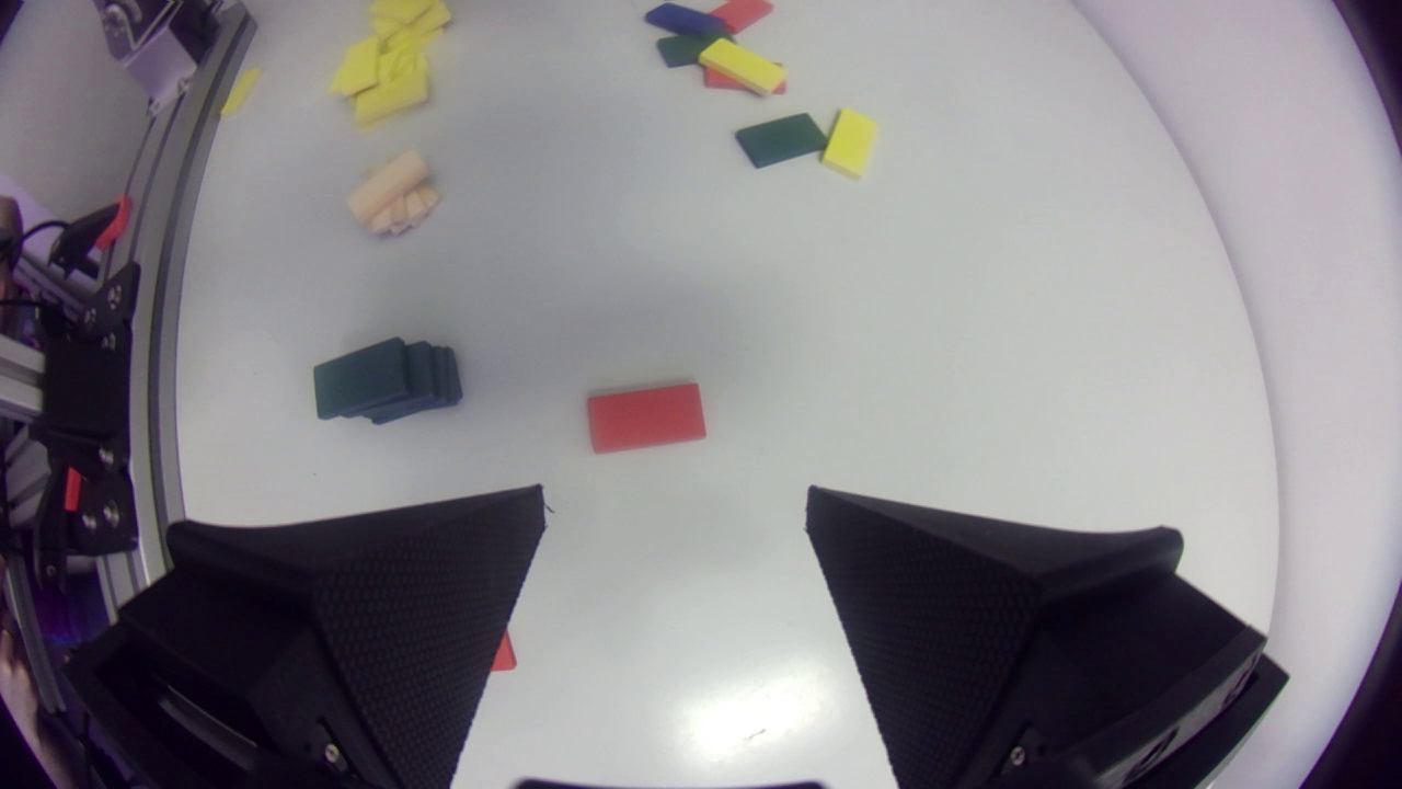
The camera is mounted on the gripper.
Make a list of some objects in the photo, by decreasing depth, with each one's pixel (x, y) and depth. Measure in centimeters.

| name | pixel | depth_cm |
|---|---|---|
| blue block | [674, 18] | 23.4 |
| dark green block | [677, 50] | 23.0 |
| yellow block | [761, 76] | 22.1 |
| yellow block | [848, 149] | 22.0 |
| dark green block | [779, 140] | 21.8 |
| yellow block | [388, 99] | 20.1 |
| yellow block | [358, 71] | 19.3 |
| red block | [632, 420] | 18.4 |
| dark green block | [377, 375] | 15.7 |

